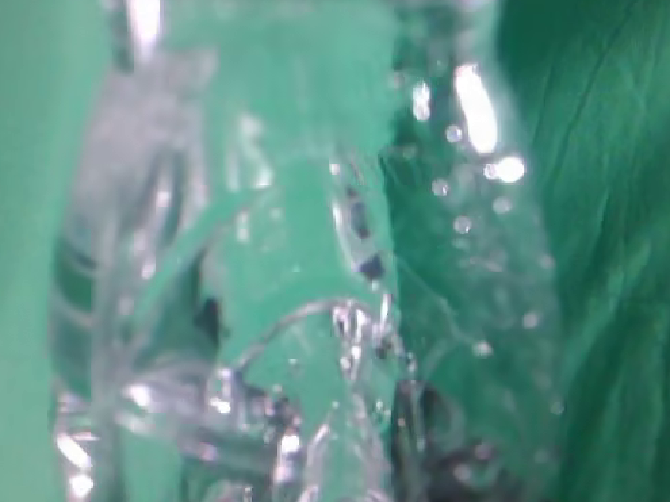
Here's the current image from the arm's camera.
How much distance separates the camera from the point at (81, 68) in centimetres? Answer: approximately 21.2 cm
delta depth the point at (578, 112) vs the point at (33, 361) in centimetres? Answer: approximately 18.3 cm
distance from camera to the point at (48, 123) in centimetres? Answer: approximately 20.3 cm
